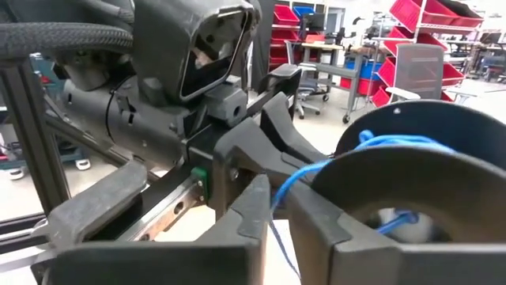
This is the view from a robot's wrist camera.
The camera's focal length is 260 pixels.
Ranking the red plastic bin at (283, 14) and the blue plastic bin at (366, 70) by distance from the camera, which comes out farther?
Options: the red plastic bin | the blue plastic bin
the red plastic bin
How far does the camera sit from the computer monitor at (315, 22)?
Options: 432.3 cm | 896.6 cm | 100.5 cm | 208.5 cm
432.3 cm
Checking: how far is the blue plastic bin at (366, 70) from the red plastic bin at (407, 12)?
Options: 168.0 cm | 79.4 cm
79.4 cm
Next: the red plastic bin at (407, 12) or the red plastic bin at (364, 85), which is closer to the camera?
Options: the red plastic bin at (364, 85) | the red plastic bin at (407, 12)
the red plastic bin at (407, 12)
